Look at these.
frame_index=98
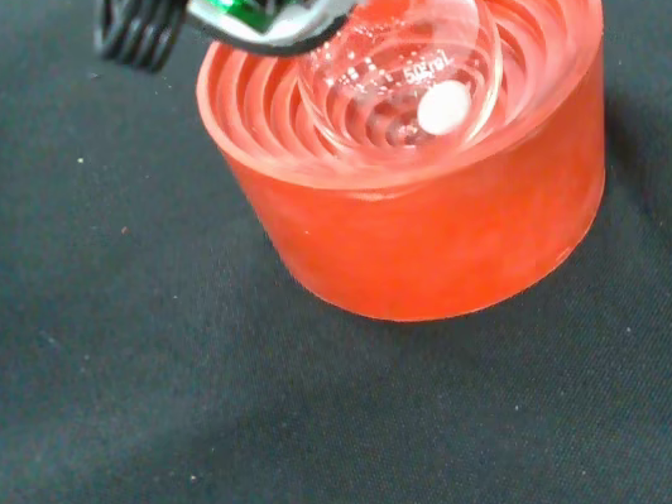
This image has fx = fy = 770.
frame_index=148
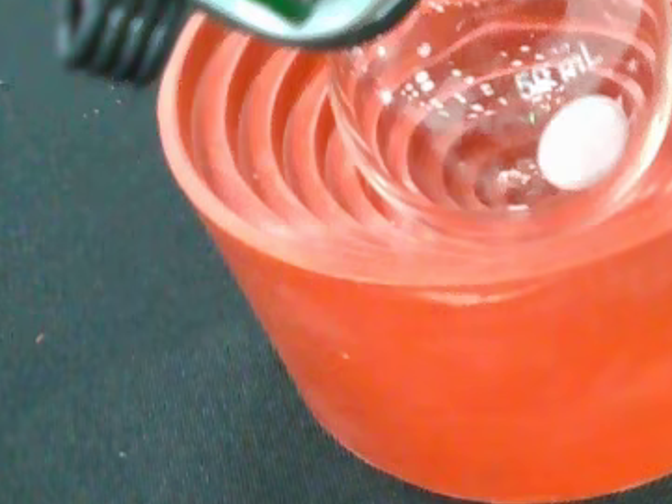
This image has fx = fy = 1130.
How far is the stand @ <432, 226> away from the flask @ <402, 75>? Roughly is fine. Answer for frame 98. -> Around 0.03 m.
